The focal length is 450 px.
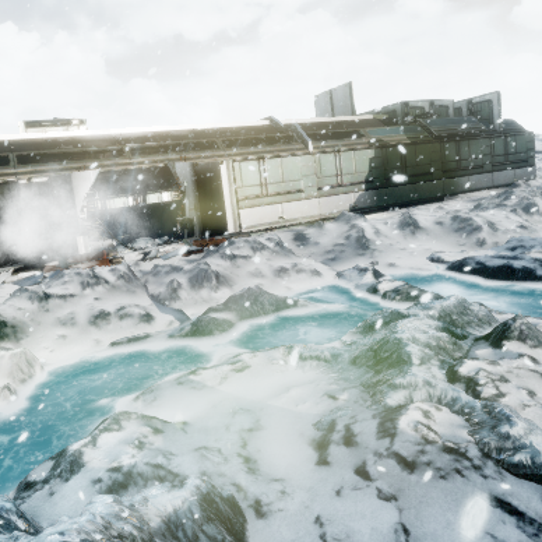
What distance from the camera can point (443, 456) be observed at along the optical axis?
4.14m

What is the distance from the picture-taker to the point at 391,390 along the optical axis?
5.31m

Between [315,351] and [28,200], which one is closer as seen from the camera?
[315,351]

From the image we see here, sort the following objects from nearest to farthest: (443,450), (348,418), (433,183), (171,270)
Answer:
(443,450) → (348,418) → (171,270) → (433,183)

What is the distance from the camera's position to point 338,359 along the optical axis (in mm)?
6746

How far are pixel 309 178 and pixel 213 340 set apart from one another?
10.9 metres

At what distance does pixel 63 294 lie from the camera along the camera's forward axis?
9708 mm

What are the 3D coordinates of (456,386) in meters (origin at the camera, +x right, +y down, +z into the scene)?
(2.03, 1.26, 5.24)

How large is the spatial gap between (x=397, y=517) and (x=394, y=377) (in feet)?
6.85

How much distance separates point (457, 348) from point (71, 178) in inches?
457

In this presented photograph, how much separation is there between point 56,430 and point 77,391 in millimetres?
1348

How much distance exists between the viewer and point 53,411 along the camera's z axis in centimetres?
680

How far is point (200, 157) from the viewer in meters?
15.9

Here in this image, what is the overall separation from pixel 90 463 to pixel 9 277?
9.54 meters

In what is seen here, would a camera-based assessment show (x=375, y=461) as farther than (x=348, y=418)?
No

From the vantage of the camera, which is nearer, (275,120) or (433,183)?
(275,120)

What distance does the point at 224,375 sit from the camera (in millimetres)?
6674

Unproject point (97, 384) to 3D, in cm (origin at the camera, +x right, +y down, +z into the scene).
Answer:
(-301, 194, 762)

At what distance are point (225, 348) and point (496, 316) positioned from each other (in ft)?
15.4

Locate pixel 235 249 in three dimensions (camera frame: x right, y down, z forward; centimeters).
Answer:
(-108, -67, 1294)

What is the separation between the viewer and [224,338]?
335 inches

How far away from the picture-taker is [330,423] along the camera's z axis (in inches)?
198

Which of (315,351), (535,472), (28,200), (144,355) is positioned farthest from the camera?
(28,200)
